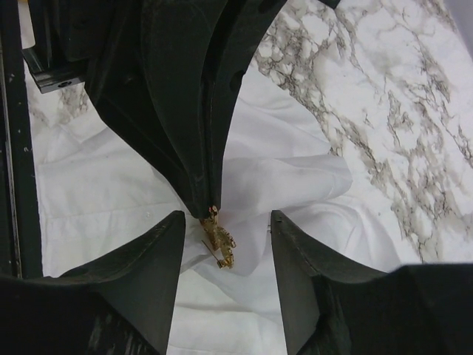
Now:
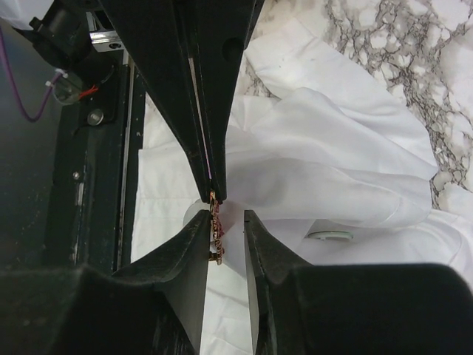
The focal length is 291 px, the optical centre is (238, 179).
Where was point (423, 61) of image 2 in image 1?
[301, 70]
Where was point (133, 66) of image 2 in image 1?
[2, 68]
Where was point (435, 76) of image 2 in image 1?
[311, 82]
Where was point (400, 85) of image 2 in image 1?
[287, 90]
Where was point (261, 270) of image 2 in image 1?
on the gripper
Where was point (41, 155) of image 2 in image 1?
out of view
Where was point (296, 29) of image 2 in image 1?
hidden
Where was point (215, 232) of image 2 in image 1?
moved
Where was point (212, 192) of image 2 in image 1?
moved
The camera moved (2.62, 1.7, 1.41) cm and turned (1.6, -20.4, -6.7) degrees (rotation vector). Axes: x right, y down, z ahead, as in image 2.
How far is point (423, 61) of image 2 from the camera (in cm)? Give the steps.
In image 1: (301, 70)
Lens distortion: small
With the camera's turn undone = (301, 70) rotated by (-1.6, 20.4, 6.7) degrees = (437, 78)
Shift in y = 78 - 61 = 17 px
Pixels from centre = 78 - 179 = -101 px
Depth = (focal length × move down - pixels from centre × move ahead) / shift = (291 × 1.7 - (-101) × 1.41) / 17 = (494.7 - (-142.41)) / 17 = 637.11 / 17 = 37.5 cm
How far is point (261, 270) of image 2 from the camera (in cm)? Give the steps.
In image 1: it moves with the camera, so can't triangulate
Depth by eye ≈ 7.6 cm
